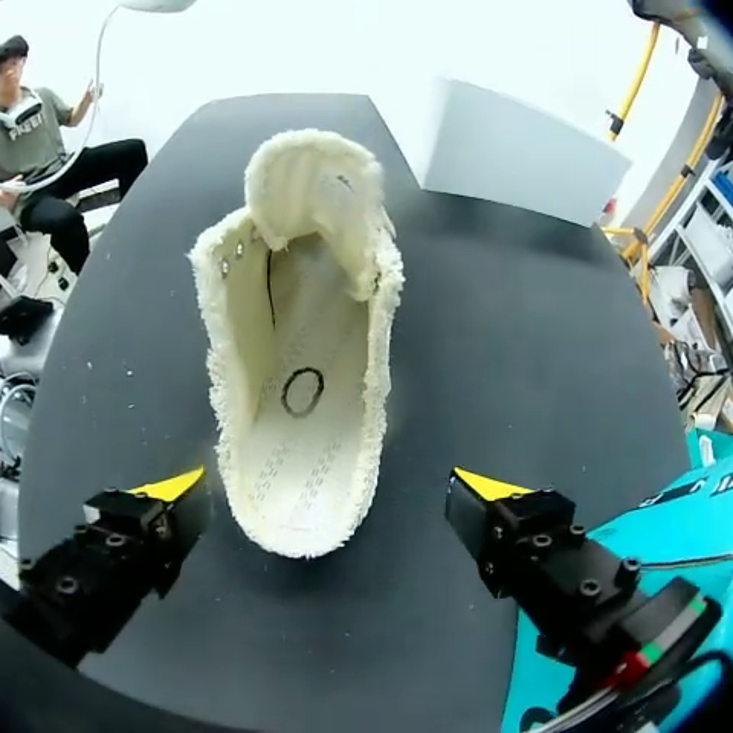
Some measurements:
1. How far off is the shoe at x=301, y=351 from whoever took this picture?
20.2 cm
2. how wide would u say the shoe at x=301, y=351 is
7.5 cm
